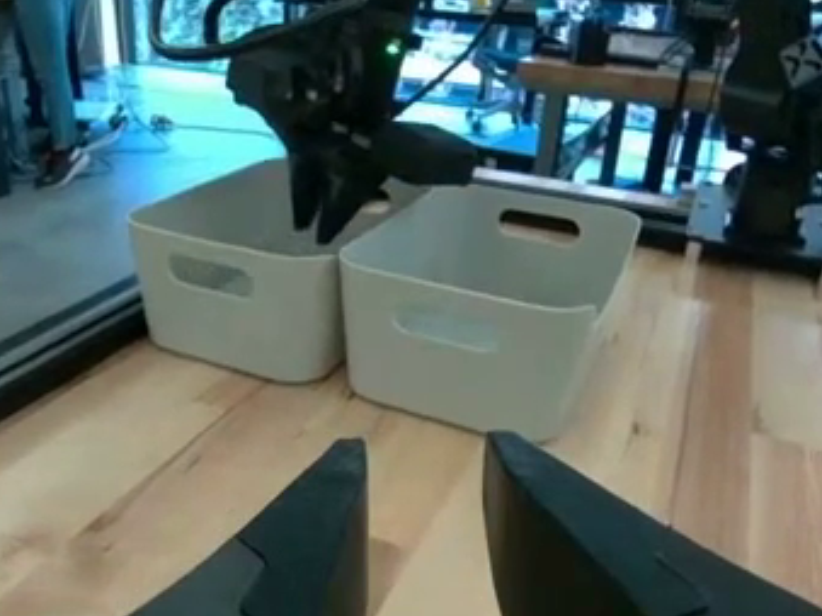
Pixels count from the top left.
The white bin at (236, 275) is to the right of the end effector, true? No.
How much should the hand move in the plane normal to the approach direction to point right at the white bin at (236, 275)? Left 7.6 centimeters, down 6.7 centimeters.
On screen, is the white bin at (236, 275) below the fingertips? No.
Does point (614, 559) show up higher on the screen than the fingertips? No.
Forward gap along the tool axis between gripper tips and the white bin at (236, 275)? Approx. 33.7 centimeters.
